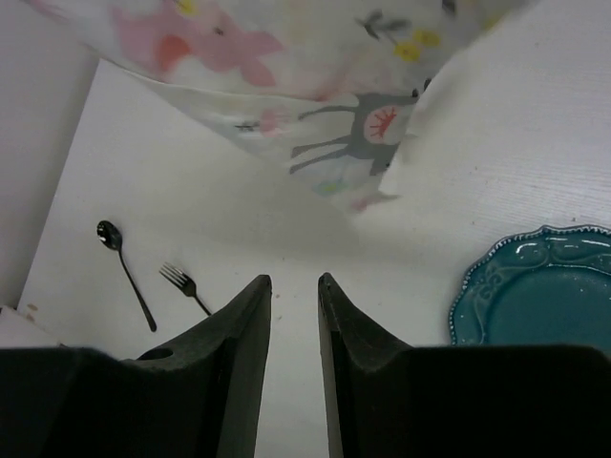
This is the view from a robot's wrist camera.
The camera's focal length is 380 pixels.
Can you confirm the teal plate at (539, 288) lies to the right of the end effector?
Yes.
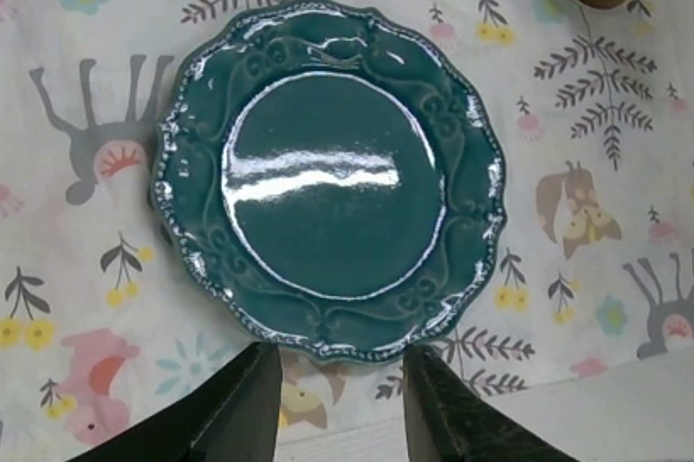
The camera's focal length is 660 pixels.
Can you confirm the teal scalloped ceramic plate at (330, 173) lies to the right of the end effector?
No.
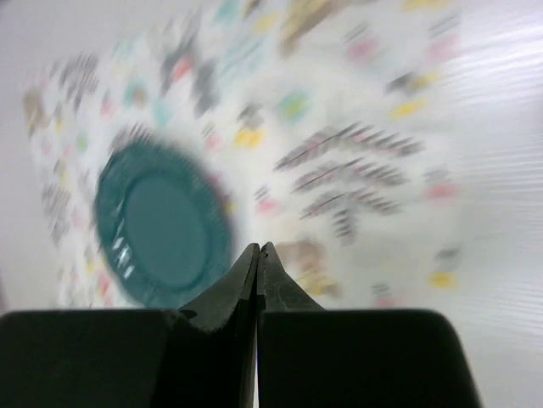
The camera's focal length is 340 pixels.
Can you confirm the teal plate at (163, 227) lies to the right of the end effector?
No.
